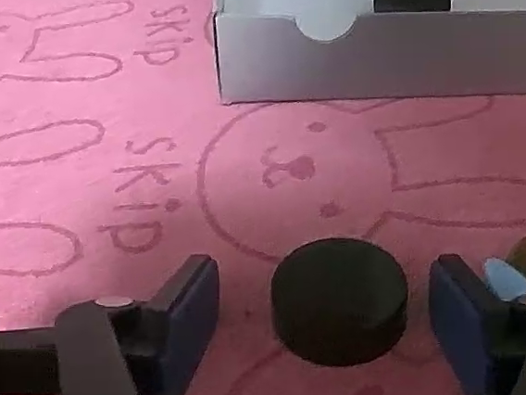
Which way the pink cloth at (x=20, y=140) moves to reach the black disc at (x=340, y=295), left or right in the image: right.
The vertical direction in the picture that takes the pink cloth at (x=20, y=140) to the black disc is down.
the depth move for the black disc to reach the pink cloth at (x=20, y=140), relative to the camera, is farther
